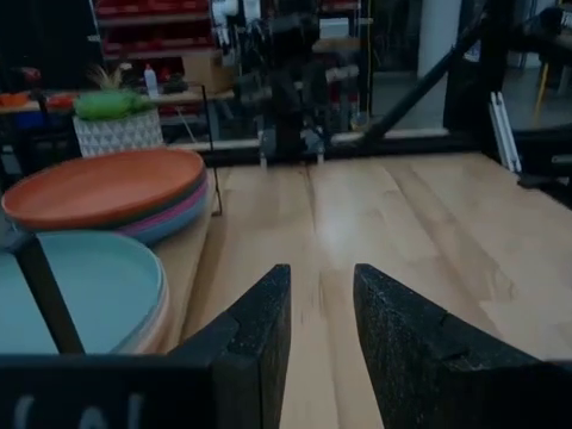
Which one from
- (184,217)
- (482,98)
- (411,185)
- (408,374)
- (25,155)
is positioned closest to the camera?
(408,374)

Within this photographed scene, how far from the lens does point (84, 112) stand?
58.9 centimetres

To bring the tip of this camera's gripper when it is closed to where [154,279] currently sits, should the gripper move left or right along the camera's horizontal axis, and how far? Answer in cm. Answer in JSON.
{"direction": "left", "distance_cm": 10.8}

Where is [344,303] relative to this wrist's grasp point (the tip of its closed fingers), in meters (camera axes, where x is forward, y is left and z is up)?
(0.245, -0.042, -0.062)

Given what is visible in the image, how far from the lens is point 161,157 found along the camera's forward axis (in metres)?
0.477

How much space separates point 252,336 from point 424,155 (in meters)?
0.722

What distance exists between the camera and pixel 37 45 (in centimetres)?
372.7

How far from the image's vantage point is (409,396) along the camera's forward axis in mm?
68

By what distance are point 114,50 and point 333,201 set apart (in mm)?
3766

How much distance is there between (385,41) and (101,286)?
15.682ft

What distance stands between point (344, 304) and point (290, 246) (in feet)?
0.401

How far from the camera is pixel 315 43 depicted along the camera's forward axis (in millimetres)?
536

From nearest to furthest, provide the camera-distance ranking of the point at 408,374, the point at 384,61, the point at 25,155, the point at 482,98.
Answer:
the point at 408,374, the point at 482,98, the point at 25,155, the point at 384,61

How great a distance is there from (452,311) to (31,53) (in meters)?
4.581

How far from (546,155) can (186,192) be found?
0.653m

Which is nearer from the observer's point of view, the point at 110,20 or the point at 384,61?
the point at 110,20

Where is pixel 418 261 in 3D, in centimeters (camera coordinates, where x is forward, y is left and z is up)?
(40.6, -14.1, -5.0)

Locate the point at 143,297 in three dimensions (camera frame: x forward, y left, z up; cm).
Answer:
(27.9, 10.3, -6.0)

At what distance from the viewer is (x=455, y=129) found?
771mm

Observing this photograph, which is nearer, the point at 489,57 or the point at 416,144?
the point at 489,57

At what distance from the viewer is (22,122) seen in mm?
2865

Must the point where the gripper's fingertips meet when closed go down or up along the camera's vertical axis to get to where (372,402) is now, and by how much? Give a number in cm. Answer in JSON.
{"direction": "down", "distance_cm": 10.7}

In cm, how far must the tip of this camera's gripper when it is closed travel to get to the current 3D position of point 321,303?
25.6

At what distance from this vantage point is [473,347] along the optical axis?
6.0 centimetres

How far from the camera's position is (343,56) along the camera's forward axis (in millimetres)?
540

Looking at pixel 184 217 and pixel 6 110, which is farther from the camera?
pixel 6 110

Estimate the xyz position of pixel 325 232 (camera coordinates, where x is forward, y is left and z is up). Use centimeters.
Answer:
(47.9, -5.0, -2.3)
